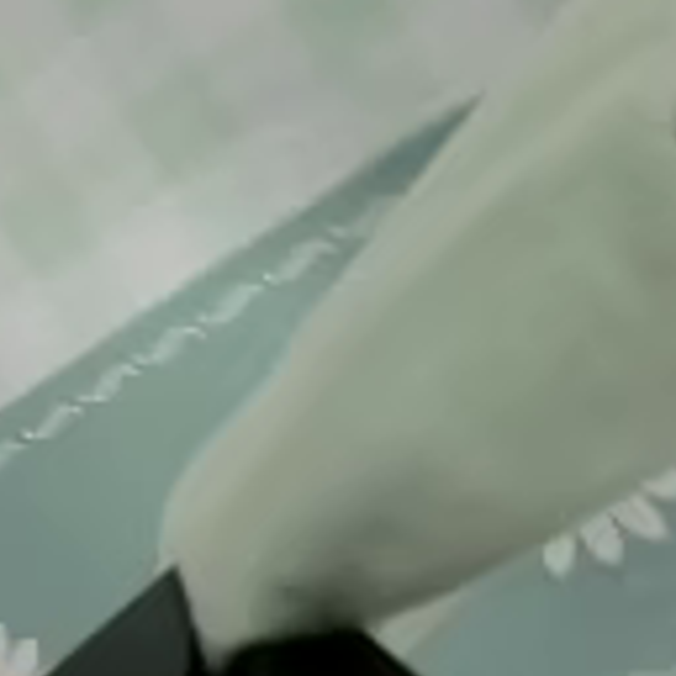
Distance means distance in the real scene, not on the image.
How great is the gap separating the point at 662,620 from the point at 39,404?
29.4 cm

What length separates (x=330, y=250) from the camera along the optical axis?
0.522m

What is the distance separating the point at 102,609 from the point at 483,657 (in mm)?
180

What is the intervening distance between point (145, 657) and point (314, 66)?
0.398 m

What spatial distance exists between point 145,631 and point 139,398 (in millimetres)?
402

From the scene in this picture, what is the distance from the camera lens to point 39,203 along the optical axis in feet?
1.830

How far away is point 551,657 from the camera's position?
0.524 meters

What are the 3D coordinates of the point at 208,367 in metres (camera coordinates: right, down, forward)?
(-0.058, 0.013, 0.544)

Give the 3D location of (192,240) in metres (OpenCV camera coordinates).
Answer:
(-0.065, -0.044, 0.541)

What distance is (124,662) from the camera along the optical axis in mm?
148

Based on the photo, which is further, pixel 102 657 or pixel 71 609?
pixel 71 609

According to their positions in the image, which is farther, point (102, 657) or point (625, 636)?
point (625, 636)

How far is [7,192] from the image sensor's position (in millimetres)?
561

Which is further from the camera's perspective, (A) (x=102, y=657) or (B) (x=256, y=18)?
(B) (x=256, y=18)

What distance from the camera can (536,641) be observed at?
0.523 m

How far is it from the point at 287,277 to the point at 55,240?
0.381 ft

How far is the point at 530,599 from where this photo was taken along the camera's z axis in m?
0.520

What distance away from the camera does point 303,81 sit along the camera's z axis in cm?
51.8

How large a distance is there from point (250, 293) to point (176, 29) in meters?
0.120

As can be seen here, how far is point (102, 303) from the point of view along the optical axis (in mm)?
558

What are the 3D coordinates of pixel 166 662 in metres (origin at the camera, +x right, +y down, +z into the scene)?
(-0.021, 0.040, 0.147)
